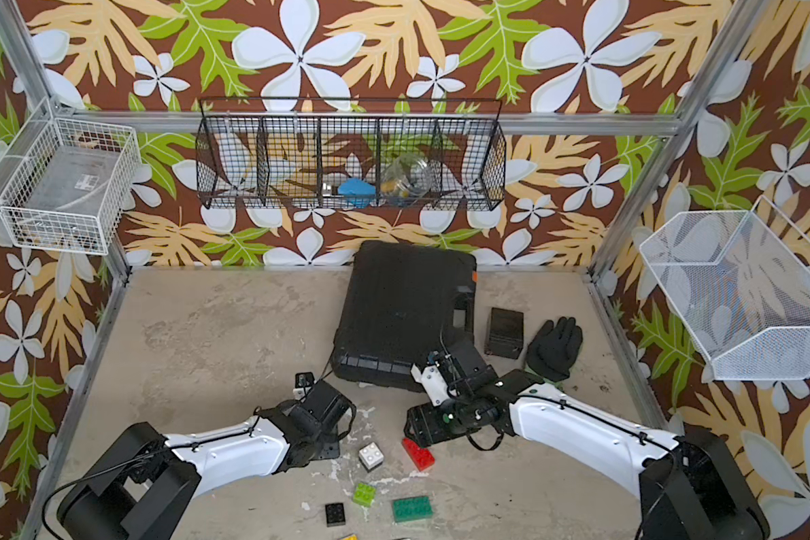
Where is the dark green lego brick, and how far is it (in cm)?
(409, 508), 85.5 cm
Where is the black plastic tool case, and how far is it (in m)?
(405, 305), 1.066 m
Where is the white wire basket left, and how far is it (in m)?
(69, 186), 0.873 m
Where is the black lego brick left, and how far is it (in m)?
(334, 512), 0.844 m
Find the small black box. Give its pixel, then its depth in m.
(505, 339), 1.046 m
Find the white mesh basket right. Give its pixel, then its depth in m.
(728, 277), 0.849 m
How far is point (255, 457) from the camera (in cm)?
58.7
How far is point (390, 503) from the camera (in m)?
0.87
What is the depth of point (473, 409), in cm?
66.7
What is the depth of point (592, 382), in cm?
103.4
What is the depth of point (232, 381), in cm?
103.4
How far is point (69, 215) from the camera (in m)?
0.77
